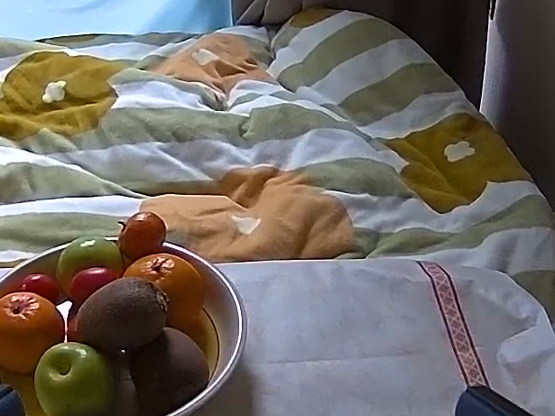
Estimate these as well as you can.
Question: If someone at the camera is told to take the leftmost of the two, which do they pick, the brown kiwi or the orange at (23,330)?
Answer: the orange

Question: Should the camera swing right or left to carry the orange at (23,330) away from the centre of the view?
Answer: right

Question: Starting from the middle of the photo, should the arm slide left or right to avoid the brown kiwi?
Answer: right

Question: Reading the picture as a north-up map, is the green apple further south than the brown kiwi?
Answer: yes

